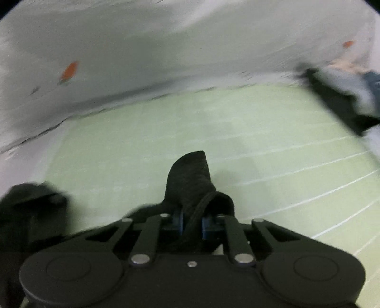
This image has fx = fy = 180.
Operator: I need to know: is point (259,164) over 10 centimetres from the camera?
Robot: Yes.
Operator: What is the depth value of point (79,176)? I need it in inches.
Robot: 9.7 inches.
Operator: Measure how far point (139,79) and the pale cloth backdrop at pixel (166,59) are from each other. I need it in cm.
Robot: 8.0 centimetres.
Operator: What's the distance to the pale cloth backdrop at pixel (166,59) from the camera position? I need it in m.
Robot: 0.349 metres.
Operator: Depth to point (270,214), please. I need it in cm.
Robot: 18.0 centimetres.
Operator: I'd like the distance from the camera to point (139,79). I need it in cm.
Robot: 37.6 centimetres.
